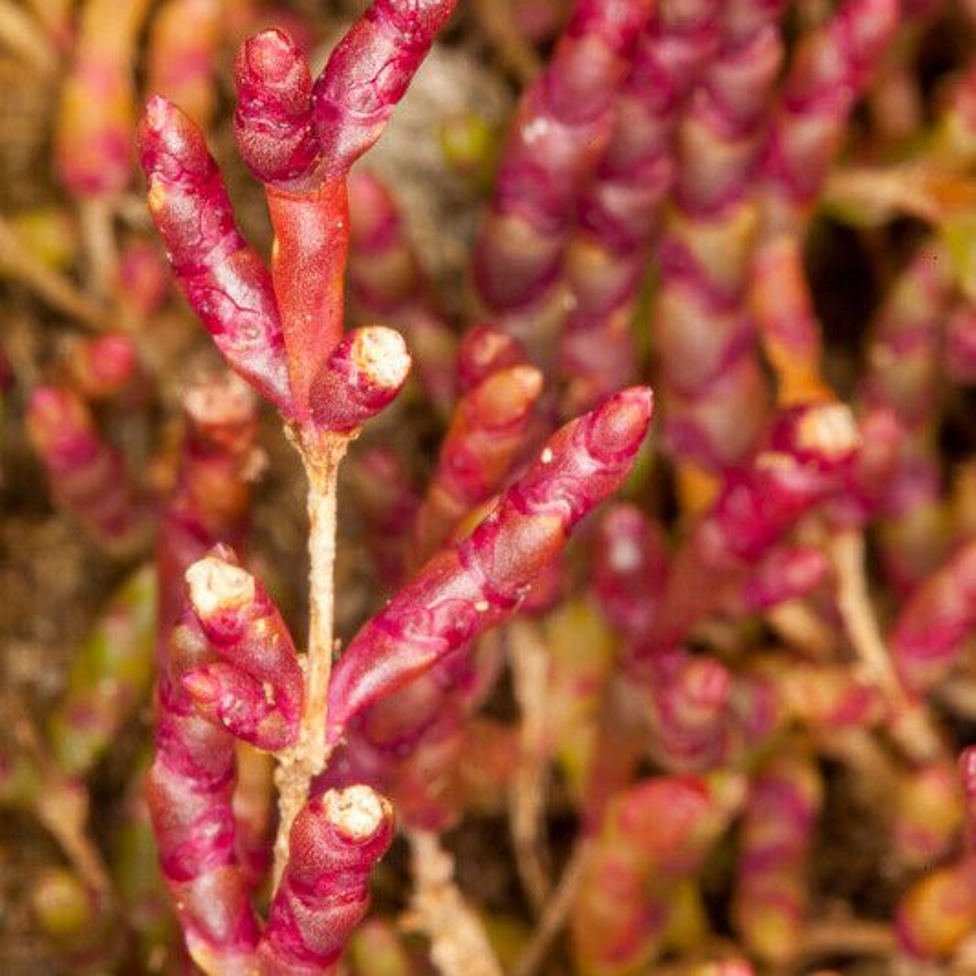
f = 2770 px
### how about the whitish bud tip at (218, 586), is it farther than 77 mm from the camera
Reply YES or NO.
YES

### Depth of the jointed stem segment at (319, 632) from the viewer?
Around 130 mm

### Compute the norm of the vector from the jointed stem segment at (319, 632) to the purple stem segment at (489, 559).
Around 9 mm

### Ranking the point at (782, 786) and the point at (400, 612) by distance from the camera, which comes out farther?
The point at (782, 786)

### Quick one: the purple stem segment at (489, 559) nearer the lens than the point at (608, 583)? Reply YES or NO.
YES

